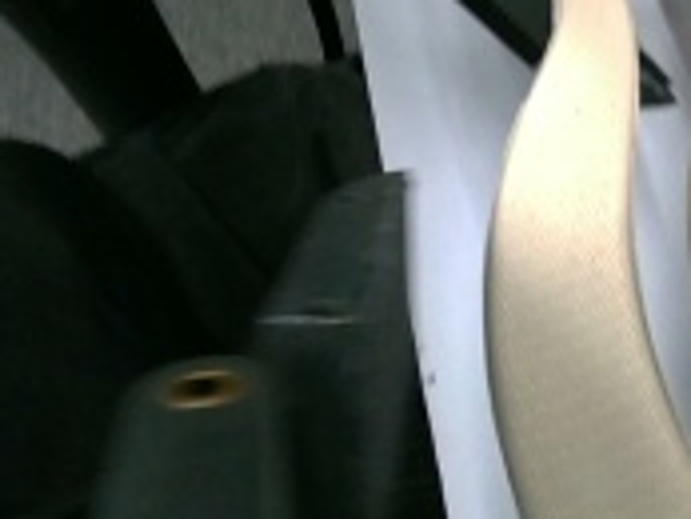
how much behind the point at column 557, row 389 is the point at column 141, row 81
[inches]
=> around 15 inches
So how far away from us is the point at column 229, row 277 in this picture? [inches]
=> around 11 inches
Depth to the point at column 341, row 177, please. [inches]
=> around 12 inches
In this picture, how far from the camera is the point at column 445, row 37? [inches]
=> around 7 inches
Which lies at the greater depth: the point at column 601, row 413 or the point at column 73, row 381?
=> the point at column 73, row 381
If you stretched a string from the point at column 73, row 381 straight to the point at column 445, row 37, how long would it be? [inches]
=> around 4 inches
